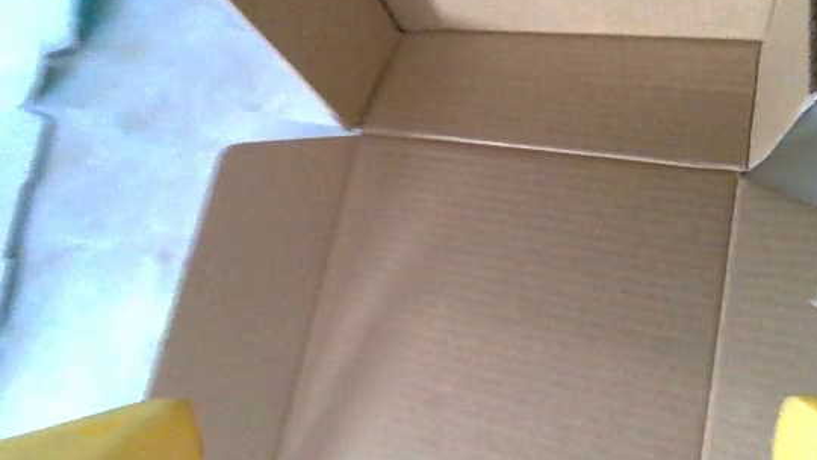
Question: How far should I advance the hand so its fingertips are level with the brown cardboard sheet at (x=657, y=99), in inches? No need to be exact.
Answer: around 5 in

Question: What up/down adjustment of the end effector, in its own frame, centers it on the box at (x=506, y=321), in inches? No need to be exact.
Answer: down 2 in

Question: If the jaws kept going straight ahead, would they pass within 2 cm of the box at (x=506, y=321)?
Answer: nope

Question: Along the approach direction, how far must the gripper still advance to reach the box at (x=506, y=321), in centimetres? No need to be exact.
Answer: around 10 cm

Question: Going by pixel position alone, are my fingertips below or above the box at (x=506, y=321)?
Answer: below

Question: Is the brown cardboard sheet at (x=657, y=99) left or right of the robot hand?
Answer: right

